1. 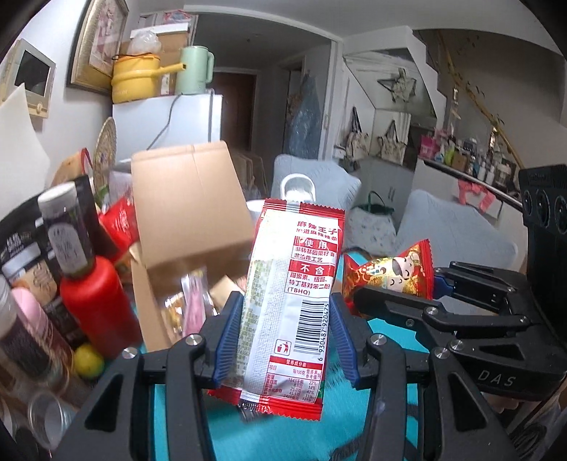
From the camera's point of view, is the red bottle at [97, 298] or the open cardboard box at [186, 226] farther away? open cardboard box
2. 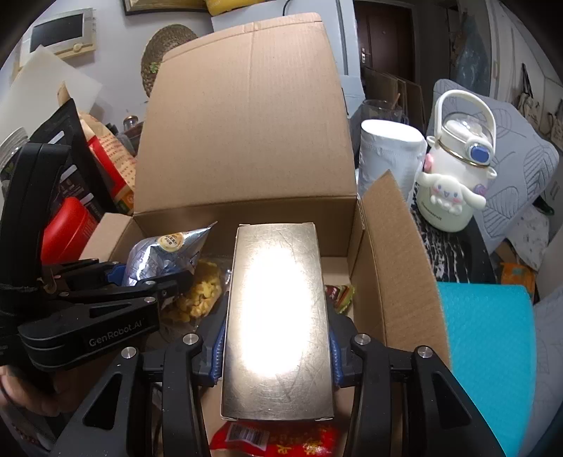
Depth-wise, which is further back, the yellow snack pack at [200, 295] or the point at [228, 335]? yellow snack pack at [200, 295]
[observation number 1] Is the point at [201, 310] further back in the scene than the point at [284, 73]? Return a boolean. false
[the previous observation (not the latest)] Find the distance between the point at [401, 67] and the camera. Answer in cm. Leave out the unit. 176.5
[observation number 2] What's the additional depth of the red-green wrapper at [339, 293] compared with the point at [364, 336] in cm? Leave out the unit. 9.7
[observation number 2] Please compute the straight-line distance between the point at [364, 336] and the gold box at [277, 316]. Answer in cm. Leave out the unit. 3.9
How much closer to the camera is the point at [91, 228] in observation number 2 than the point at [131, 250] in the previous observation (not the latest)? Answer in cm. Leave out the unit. 20.6
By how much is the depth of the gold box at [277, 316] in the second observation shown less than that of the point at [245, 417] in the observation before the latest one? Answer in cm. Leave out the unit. 12.6
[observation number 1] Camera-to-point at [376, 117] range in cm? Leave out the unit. 205.7
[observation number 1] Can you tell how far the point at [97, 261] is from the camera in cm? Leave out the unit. 23.4
